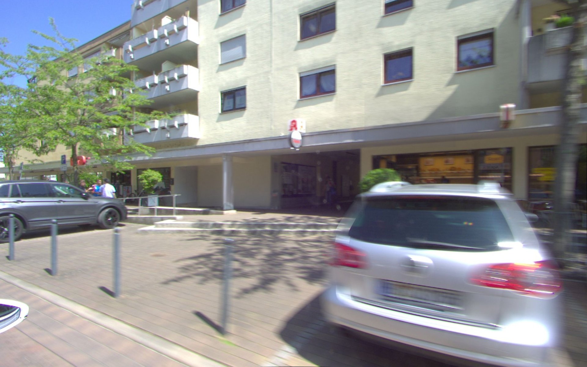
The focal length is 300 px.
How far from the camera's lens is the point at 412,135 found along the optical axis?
9483 mm

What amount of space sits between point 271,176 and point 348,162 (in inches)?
381

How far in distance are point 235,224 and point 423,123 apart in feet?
21.6

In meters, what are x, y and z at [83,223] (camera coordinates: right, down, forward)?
(-6.74, 1.04, 9.60)

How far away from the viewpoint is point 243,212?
13.6 metres

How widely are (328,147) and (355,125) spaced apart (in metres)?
1.77

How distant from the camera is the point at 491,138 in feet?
32.7

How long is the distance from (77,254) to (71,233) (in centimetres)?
387

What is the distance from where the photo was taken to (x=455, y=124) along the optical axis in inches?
355

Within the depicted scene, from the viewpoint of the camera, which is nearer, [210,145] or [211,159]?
[210,145]

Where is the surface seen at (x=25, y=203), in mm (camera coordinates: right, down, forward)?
(-7260, 370, 8107)

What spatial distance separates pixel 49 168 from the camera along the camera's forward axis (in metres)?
24.5

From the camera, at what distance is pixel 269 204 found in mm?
15284

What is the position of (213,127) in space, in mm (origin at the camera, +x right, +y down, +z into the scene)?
(-4673, -3435, 17424)

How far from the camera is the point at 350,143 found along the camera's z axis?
35.5 feet

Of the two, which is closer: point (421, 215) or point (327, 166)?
point (421, 215)

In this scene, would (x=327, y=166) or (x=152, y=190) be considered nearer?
(x=152, y=190)

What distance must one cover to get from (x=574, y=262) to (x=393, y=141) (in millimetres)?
5755

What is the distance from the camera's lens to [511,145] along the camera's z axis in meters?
10.0

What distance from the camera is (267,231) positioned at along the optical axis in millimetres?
9023

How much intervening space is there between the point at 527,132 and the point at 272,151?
362 inches

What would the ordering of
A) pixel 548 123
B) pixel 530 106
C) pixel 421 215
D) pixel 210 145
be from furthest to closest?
1. pixel 210 145
2. pixel 530 106
3. pixel 548 123
4. pixel 421 215

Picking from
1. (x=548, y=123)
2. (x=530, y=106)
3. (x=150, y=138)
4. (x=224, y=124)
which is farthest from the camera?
(x=150, y=138)
